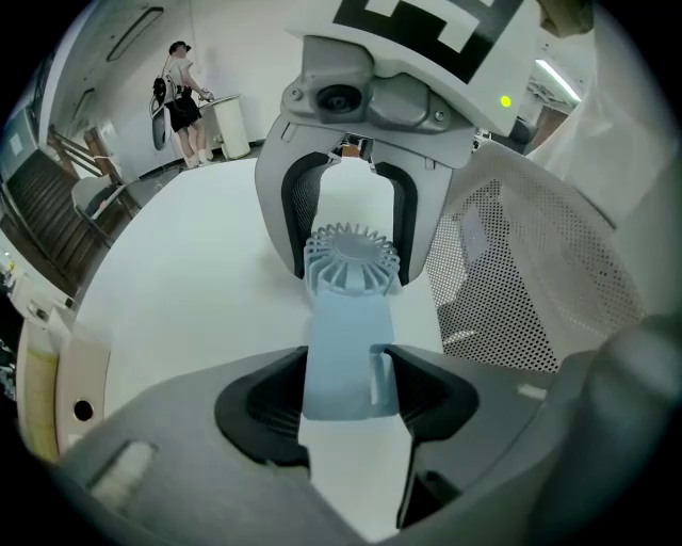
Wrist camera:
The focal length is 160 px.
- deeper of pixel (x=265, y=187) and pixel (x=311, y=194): pixel (x=311, y=194)
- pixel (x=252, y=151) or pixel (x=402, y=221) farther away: pixel (x=252, y=151)
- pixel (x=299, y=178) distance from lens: 10.0cm
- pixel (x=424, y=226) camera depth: 10.1cm
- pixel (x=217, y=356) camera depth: 10.3cm
